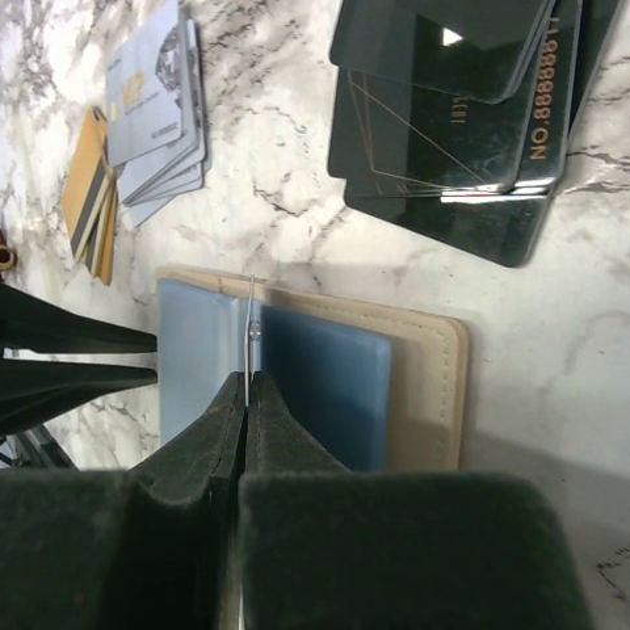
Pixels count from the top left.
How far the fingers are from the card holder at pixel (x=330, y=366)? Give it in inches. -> 1.0in.
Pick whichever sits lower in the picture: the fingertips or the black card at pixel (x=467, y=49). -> The fingertips.
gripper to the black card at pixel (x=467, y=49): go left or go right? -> Right.
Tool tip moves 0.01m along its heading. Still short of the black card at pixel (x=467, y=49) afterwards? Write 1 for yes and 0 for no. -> 1
